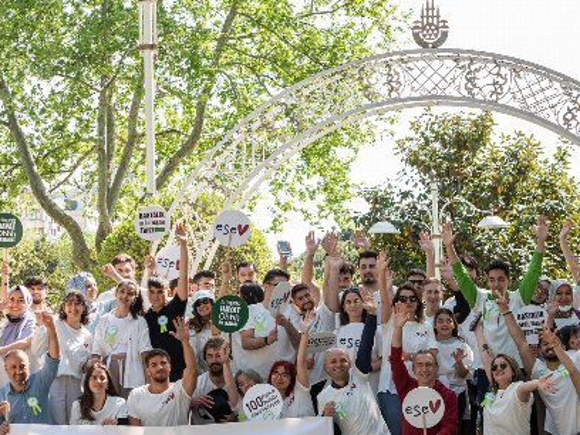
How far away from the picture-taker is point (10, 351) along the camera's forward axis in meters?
12.4

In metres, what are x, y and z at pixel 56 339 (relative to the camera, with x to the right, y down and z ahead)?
(-1.97, 1.02, 12.37)

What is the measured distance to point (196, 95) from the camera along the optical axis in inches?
1050

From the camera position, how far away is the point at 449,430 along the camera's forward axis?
11.2 meters

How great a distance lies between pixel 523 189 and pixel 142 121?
26.3ft

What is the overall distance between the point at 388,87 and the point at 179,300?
563 centimetres

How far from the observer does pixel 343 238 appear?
38.6 m

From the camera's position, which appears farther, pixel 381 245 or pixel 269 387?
pixel 381 245

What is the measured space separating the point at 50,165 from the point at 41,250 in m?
45.7

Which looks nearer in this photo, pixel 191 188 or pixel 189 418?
pixel 189 418

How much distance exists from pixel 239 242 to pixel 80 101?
1244cm

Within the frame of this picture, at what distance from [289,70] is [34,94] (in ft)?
15.3

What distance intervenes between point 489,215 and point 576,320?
1832 cm

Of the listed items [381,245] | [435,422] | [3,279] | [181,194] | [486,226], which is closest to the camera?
[435,422]

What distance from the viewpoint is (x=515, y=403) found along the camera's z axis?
1098cm

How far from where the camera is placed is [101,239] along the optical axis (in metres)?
26.9

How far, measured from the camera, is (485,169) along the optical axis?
30.7m

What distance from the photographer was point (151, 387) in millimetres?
11933

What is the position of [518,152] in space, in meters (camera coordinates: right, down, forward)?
(4.79, -1.36, 30.69)

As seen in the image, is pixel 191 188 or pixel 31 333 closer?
pixel 31 333

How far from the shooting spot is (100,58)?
25614 mm

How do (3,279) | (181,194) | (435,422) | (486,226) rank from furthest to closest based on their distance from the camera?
(486,226)
(181,194)
(3,279)
(435,422)

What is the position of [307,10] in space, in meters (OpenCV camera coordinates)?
(0.33, -3.85, 27.29)
